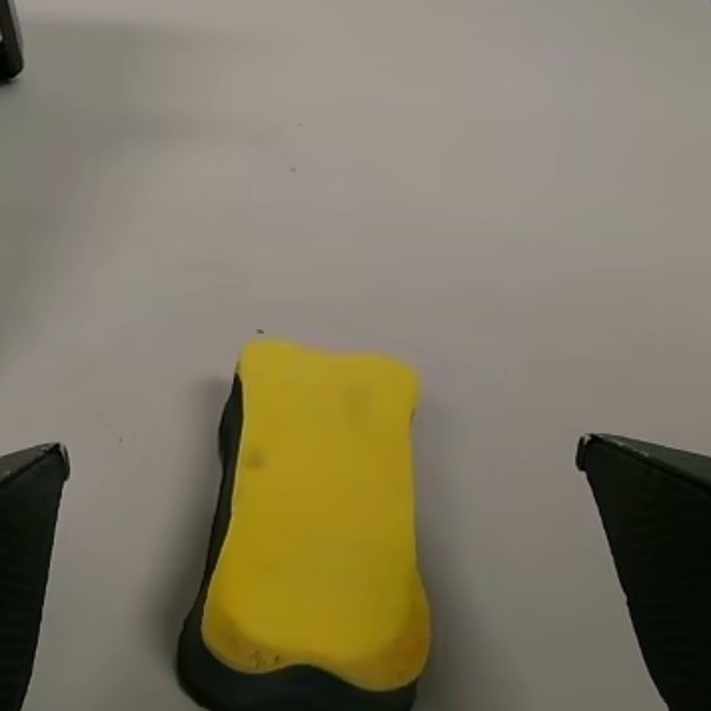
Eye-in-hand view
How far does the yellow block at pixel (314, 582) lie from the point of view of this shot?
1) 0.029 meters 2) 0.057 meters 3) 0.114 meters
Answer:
3
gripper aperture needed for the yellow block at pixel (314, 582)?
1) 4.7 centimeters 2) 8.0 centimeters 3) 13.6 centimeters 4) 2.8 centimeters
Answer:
4
